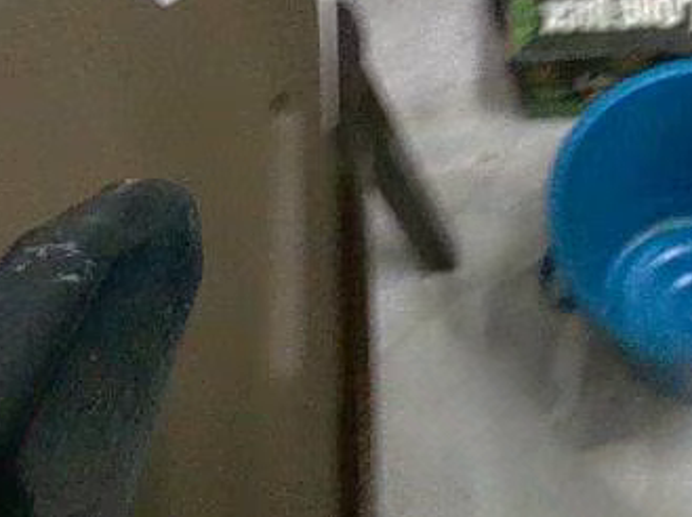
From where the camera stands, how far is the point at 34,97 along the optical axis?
0.847 ft

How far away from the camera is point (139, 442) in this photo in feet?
0.295

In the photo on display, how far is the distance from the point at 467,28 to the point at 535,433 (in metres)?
0.493

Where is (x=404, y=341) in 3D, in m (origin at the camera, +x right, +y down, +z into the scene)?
(0.063, 0.087, 0.911)

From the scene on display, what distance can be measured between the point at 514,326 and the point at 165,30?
638 millimetres

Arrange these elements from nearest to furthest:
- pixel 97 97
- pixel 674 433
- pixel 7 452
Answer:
pixel 7 452 < pixel 97 97 < pixel 674 433

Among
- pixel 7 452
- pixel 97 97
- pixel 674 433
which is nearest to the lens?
pixel 7 452

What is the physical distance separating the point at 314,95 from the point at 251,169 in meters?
0.080

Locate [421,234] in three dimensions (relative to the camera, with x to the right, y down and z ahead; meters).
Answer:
(0.076, -0.024, 0.846)

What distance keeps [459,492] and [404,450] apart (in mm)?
68

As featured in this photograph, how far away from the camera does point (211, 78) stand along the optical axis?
1.103ft

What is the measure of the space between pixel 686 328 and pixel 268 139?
23.77 inches

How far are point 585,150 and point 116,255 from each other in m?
0.673

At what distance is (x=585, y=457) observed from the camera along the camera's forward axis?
82.4 cm

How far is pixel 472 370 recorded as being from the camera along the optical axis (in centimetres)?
88.3

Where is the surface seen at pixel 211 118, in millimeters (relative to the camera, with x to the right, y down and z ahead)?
(-51, -54, 330)

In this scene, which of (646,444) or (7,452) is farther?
(646,444)

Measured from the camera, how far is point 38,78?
10.26 inches

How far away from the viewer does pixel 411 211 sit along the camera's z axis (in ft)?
2.638

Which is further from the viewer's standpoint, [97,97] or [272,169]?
[272,169]

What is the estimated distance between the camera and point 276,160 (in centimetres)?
37.1

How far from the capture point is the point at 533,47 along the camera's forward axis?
841 millimetres

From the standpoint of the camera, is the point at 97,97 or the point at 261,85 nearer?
the point at 97,97
